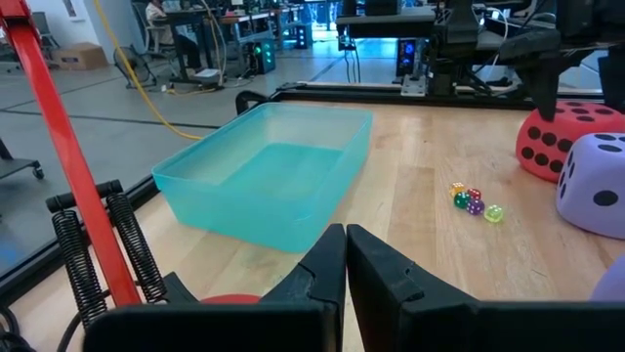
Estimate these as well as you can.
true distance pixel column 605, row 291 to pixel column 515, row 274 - 0.073 m.
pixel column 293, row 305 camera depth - 0.036 m.
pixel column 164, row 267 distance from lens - 0.302 m.
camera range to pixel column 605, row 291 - 0.201 m.
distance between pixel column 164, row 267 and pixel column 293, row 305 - 0.309 m.
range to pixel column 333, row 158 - 0.478 m.
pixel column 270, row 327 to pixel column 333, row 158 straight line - 0.446 m.
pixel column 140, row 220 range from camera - 0.366 m.
